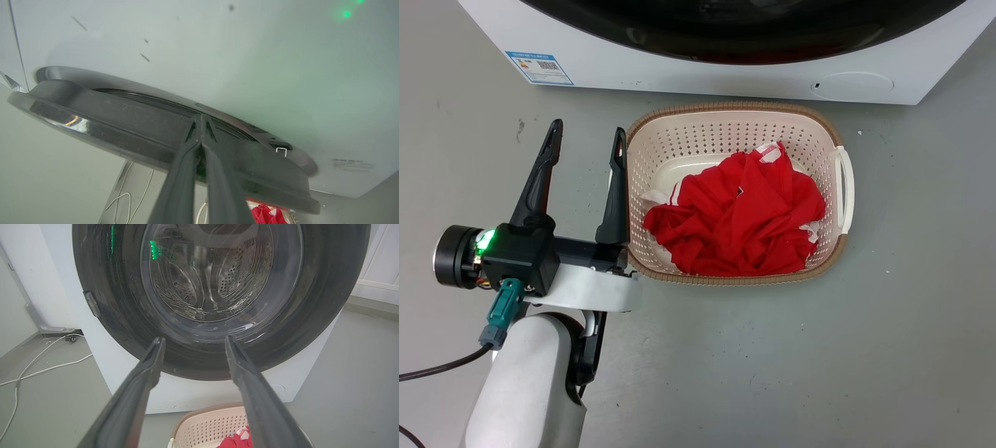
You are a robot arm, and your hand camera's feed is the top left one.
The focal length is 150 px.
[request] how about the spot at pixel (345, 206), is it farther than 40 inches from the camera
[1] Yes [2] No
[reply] 2
